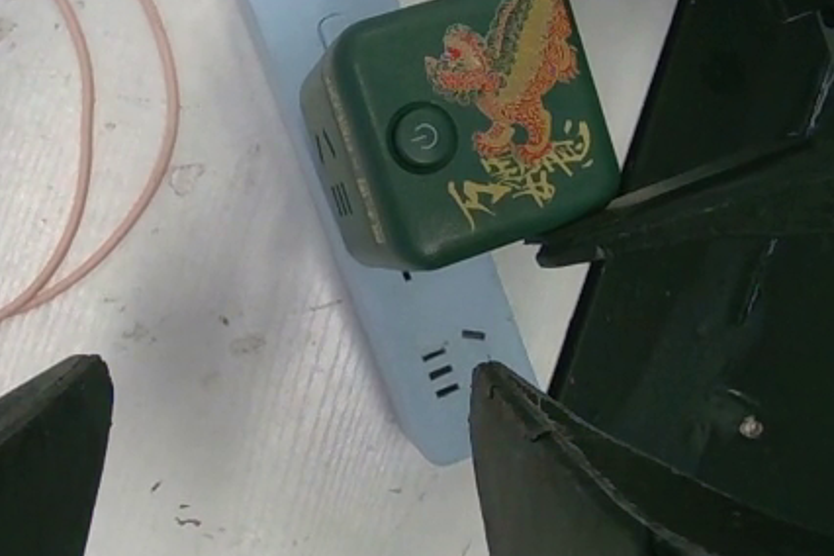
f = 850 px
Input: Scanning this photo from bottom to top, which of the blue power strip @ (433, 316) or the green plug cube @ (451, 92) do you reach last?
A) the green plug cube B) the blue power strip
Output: A
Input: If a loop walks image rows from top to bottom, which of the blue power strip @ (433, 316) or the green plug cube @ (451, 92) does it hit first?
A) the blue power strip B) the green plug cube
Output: B
